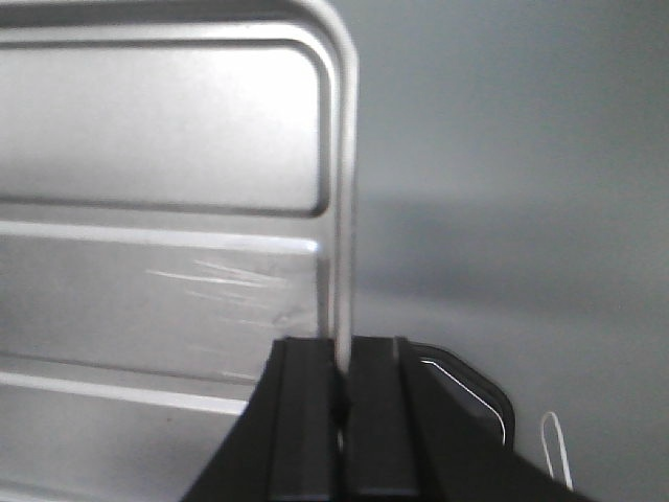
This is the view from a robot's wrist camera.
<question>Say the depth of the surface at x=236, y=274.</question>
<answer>About 13.7 cm.</answer>
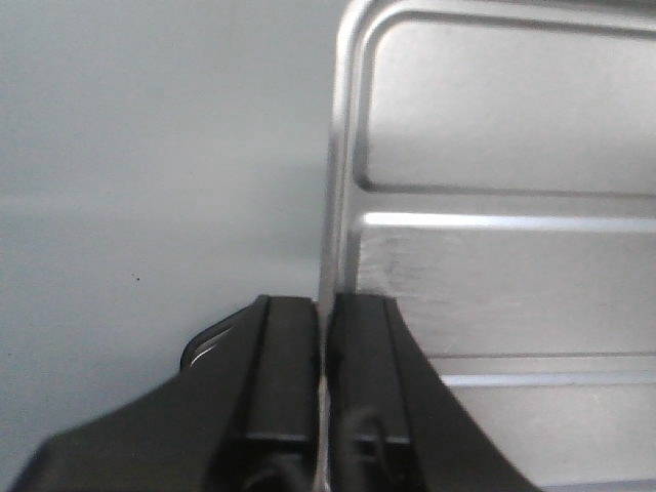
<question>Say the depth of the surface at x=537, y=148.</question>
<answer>About 12.0 cm.</answer>
